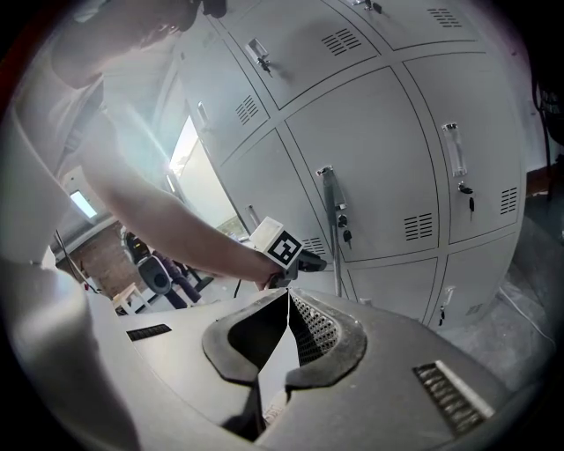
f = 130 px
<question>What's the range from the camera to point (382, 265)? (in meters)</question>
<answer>0.311 meters</answer>
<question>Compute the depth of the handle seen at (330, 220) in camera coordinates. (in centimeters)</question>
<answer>32.1 centimeters</answer>
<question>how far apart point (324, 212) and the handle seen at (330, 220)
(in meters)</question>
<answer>0.026 meters</answer>
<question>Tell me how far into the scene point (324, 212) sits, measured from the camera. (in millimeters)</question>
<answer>333 millimeters</answer>
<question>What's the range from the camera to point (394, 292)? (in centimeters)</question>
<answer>32.2 centimeters</answer>
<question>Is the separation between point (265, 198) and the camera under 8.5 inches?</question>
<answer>no</answer>
